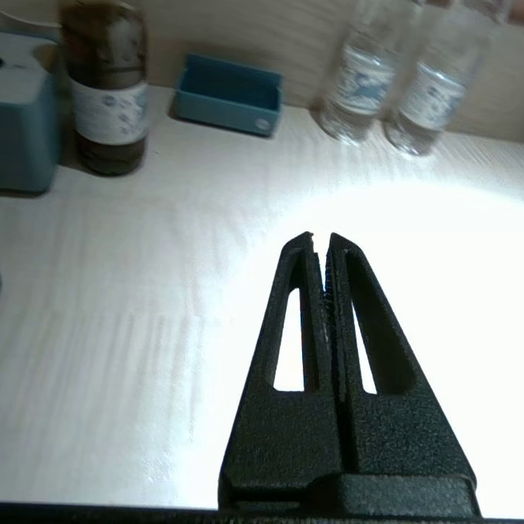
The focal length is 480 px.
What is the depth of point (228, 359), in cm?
34.2
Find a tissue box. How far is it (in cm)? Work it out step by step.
Pixel: (229, 93)
Edge pixels: (178, 84), (280, 106)
Span in pixels = sqrt((280 - 178)^2 + (106 - 84)^2) = 104 px
Actual span ≈ 11.5 cm
Distance from the camera = focal length * actual span / span in pixels = 480 * 11.5 / 104 = 53.1 cm
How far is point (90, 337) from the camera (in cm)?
32.8
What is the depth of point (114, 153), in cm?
41.5
